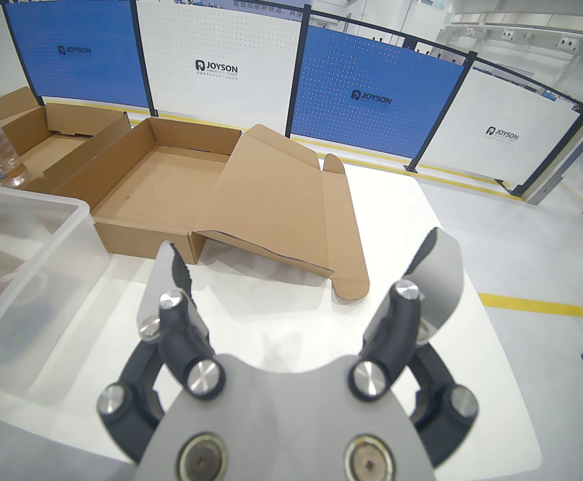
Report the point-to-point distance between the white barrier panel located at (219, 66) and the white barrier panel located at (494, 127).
Around 272.7 cm, point to point.
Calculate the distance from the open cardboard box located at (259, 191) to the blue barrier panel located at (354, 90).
They're about 215.0 cm apart.
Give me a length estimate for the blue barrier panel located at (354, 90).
137.9 cm.
